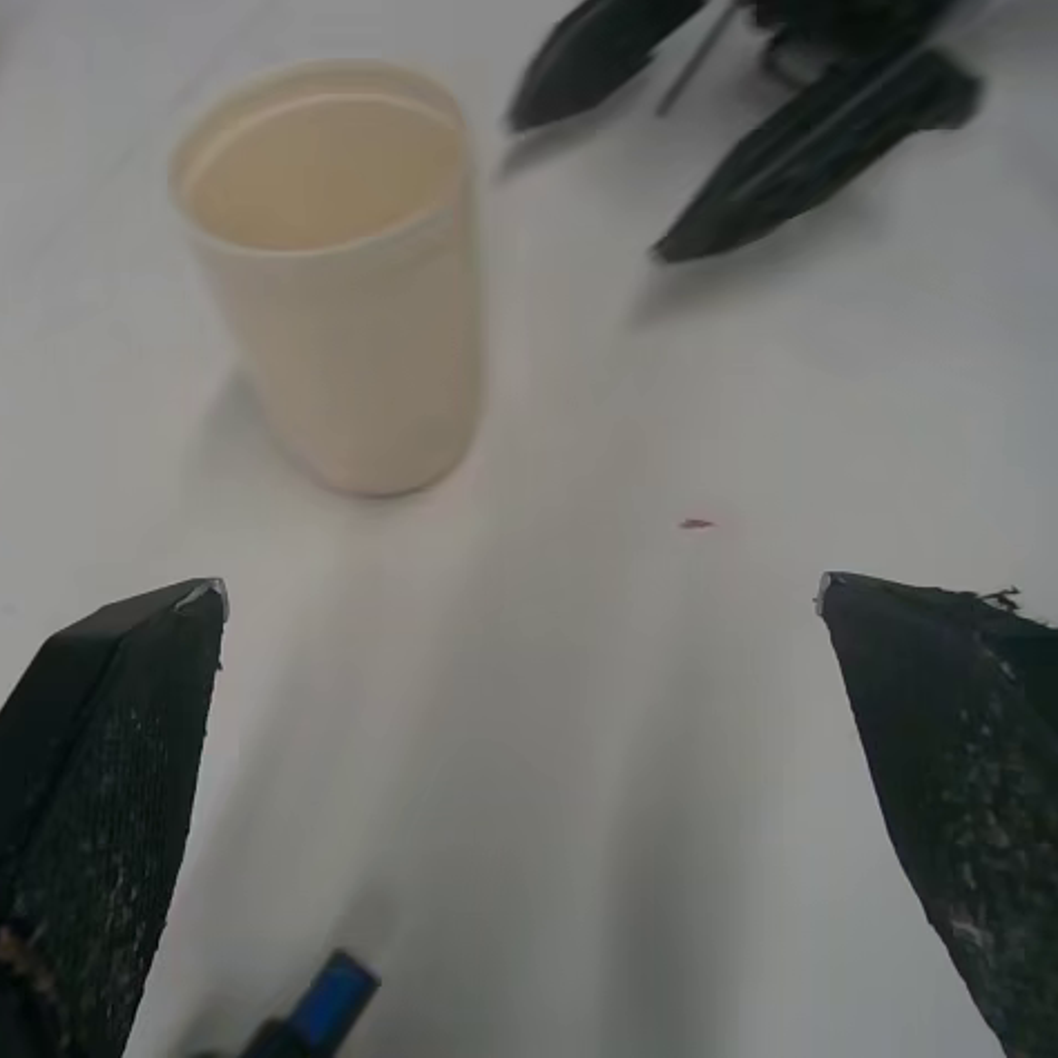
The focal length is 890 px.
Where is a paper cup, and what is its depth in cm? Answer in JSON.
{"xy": [338, 266], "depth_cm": 16.4}
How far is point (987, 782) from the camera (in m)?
0.07
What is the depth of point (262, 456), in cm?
23.1
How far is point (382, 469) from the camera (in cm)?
21.5
